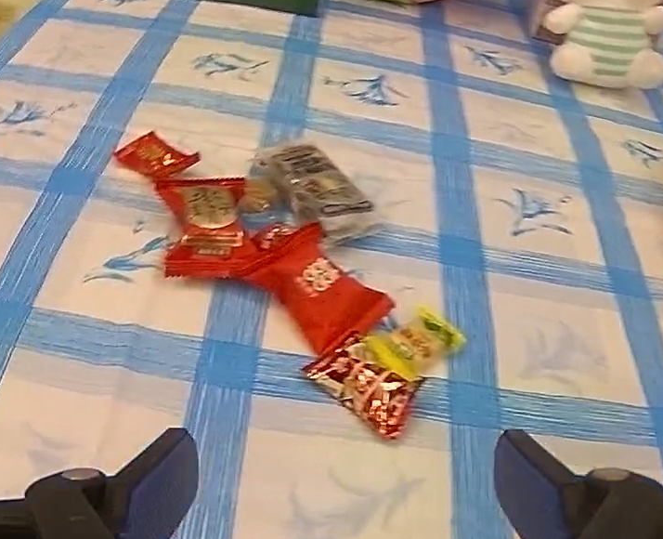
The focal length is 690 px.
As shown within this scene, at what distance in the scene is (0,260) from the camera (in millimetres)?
346

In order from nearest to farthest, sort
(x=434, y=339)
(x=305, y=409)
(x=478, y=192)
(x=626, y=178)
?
(x=305, y=409) → (x=434, y=339) → (x=478, y=192) → (x=626, y=178)

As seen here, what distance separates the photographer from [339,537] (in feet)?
0.90

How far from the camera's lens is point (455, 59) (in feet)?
2.00

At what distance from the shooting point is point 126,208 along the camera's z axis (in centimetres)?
39.2

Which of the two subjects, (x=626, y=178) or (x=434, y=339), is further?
(x=626, y=178)

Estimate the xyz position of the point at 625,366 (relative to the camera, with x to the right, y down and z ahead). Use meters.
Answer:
(0.169, 0.056, 0.372)

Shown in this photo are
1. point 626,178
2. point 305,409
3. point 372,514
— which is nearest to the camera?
point 372,514

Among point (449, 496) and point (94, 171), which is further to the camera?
point (94, 171)

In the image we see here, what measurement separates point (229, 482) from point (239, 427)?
2.9cm

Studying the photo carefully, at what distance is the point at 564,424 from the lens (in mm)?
335

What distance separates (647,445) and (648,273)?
0.479 feet

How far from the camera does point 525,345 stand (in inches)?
14.64

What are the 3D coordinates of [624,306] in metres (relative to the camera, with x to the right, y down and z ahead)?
(0.184, 0.023, 0.409)

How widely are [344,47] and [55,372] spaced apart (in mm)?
395

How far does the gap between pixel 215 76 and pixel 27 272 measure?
0.23m

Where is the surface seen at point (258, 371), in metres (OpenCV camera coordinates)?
(-0.035, 0.048, 0.329)

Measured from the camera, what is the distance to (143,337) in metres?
0.33

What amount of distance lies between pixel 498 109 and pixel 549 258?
0.17 m

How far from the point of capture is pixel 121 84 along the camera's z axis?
0.48m

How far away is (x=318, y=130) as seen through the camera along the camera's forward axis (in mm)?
481

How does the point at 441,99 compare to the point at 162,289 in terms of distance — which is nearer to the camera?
the point at 162,289

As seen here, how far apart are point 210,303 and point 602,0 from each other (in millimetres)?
466
